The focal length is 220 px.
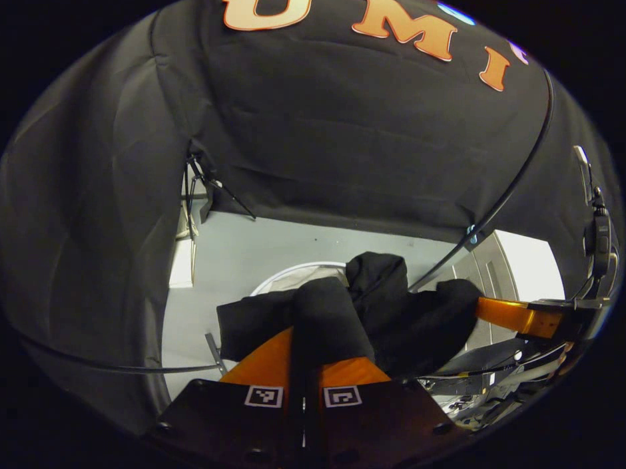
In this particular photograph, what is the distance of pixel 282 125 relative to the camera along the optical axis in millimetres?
718

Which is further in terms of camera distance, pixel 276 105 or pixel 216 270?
pixel 216 270

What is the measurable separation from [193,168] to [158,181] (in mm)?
207

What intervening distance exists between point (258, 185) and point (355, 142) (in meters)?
0.52

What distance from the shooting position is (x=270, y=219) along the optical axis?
1.15 meters

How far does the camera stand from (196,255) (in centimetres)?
93.0

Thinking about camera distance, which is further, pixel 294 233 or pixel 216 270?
pixel 294 233

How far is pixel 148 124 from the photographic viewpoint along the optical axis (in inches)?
18.78

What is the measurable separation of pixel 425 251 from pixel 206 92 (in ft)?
4.79

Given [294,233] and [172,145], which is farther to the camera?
[294,233]

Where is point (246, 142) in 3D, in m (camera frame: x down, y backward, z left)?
(-0.442, -0.790, 0.275)

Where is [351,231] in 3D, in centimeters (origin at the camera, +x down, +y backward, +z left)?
(-2.2, -119.8, -21.9)

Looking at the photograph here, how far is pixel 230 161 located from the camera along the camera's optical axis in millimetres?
874

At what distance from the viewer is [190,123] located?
25.37 inches

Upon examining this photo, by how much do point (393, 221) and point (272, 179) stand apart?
698 mm

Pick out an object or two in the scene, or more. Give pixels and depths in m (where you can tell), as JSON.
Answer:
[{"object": "black clothes", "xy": [405, 312]}, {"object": "white-rimmed laundry hamper", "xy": [295, 276], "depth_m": 0.432}, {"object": "grey floor", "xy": [252, 249], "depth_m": 1.010}]

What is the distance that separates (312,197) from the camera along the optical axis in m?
1.07

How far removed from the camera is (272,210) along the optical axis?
1.14 m
